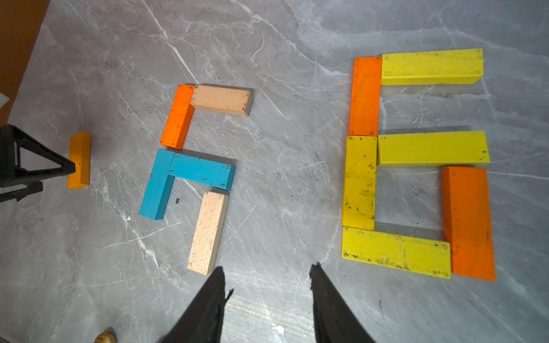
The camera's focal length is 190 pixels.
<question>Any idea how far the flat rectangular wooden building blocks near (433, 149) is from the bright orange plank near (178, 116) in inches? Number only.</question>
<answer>12.2</answer>
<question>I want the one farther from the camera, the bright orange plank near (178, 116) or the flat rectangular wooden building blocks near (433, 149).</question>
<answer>bright orange plank</answer>
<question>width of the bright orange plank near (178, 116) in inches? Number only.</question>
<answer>1.3</answer>
